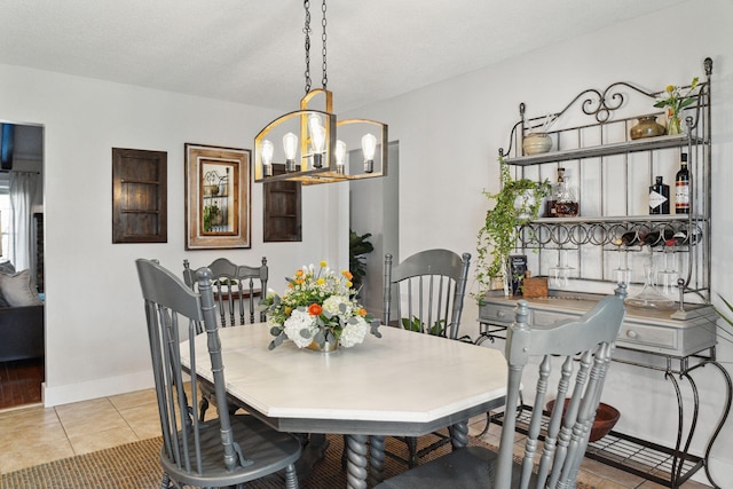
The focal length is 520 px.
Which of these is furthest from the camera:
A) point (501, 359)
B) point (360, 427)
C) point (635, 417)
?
point (635, 417)

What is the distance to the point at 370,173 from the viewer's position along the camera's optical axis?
2469mm

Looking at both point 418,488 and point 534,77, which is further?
point 534,77

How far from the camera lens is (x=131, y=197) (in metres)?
4.18

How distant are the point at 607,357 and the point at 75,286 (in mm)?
3867

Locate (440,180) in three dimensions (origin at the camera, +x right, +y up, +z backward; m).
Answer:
(0.57, 0.50, -4.04)

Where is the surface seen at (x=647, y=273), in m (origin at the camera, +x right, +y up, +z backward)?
(1.49, -0.15, -2.77)

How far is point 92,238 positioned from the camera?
13.2ft

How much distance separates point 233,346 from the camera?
2223mm

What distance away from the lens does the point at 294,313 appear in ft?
6.66

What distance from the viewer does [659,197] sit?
103 inches

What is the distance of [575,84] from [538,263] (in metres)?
1.13

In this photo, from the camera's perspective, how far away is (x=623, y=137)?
2947 mm

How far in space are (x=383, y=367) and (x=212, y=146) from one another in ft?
10.8

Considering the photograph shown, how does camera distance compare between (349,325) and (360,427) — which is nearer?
(360,427)

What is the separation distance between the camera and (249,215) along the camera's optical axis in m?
4.79

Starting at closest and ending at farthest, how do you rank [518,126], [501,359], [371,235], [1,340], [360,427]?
1. [360,427]
2. [501,359]
3. [518,126]
4. [1,340]
5. [371,235]

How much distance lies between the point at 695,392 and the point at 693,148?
121cm

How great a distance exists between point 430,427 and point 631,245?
75.6 inches

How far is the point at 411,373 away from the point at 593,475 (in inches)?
60.6

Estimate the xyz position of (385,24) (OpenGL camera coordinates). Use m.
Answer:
(0.11, 1.23, -2.91)

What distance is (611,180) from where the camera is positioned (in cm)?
300
